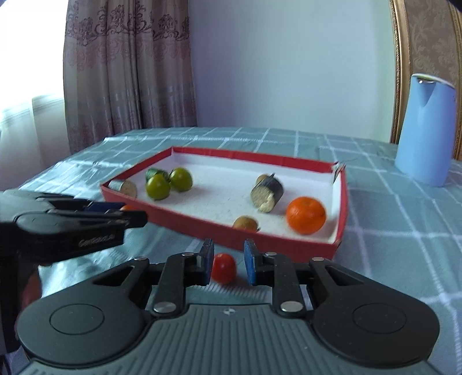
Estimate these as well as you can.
Q: Is the dark cut cylinder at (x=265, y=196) narrow enough for a parallel gripper with a 0.028 meters stroke?
A: Nope
Q: Could you work out how the orange at (x=305, y=214) must move to reach the dark cut cylinder at (x=265, y=196), in terms of the camera's left/right, up/down and forward/back? (in m)
A: 0.035 left, then 0.018 up, then 0.046 forward
